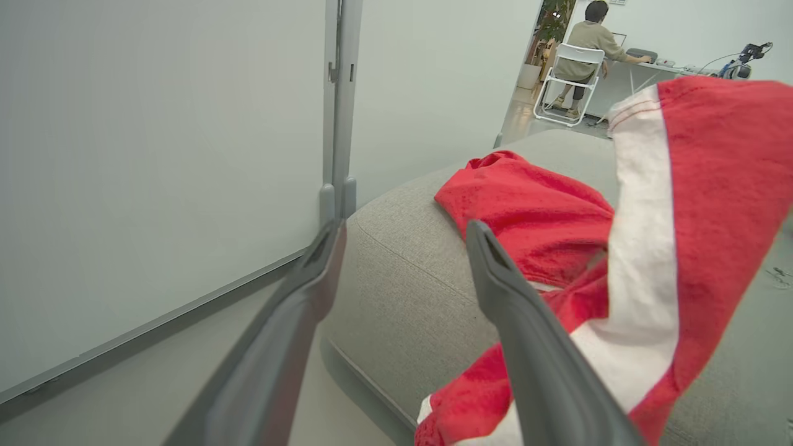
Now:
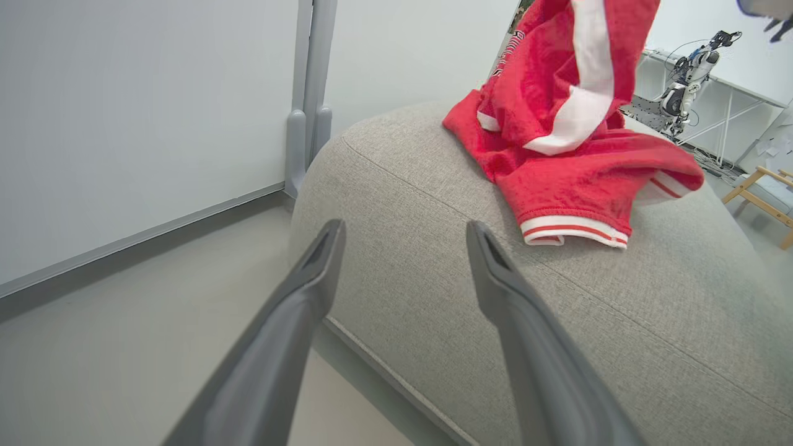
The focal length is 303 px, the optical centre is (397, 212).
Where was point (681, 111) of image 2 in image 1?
hidden
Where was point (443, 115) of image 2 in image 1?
[437, 191]
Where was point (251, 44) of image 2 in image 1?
[288, 143]
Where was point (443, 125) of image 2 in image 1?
[435, 203]
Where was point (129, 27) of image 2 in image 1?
[201, 150]
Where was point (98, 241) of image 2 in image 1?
[176, 303]
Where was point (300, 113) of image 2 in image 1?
[329, 186]
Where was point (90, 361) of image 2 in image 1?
[169, 399]
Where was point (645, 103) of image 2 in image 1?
hidden
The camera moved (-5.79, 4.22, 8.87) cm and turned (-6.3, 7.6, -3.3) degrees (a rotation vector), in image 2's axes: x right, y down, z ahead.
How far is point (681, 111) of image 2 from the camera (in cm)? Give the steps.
Same point in image 1: hidden, so can't triangulate
Depth ≈ 203.2 cm
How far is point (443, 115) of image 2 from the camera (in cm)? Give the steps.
Same point in image 1: (437, 191)
Lens distortion: small
Corrected for the turn = (437, 191) rotated by (6.3, -7.6, 3.3) degrees = (399, 159)
Shift in x = 399 − 443 = -44 px
Pixels from centre = 399 − 397 = 2 px
Depth = (focal length × move right − pixels from centre × move ahead) / shift = (303 × (-5.79) − 2 × 8.87) / (-44) = (-1754.37 − 17.74) / (-44) = -1772.11 / (-44) = 40.3 cm
